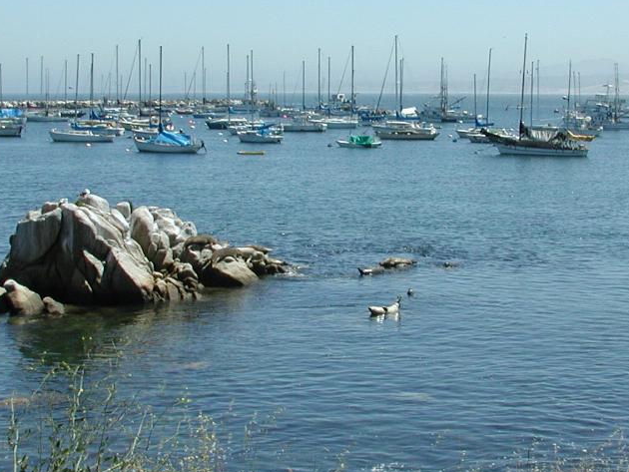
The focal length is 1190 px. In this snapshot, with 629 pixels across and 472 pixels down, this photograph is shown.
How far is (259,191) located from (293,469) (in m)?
50.7

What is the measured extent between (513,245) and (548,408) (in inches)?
949

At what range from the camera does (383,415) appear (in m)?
19.0

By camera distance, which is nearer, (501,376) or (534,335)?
(501,376)

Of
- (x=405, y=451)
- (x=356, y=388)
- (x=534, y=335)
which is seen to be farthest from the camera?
(x=534, y=335)

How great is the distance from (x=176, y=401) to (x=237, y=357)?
390 centimetres

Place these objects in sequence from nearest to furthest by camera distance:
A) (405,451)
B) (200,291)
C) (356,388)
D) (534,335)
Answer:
(405,451) < (356,388) < (534,335) < (200,291)

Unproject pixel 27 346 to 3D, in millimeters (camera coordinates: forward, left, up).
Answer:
(25580, 5973, -2303)

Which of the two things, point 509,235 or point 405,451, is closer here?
point 405,451

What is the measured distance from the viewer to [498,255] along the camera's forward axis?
40.4 m

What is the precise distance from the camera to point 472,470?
49.2 ft

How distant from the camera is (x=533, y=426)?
1814 centimetres

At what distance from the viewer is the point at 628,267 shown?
1486 inches

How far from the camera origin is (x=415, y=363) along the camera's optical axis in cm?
2337

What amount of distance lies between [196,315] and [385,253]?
498 inches

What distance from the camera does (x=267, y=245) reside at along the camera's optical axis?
42.7 m

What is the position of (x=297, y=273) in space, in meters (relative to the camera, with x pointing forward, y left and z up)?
(36.16, 0.51, -1.14)

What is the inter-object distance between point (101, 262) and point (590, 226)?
2567 centimetres

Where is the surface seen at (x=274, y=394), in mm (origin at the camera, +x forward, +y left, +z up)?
(20966, 690, -2763)

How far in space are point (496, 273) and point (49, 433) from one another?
21125 mm

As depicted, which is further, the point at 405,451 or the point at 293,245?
the point at 293,245

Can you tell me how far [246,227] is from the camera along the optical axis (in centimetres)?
4854

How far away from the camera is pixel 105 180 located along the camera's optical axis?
74.8 metres
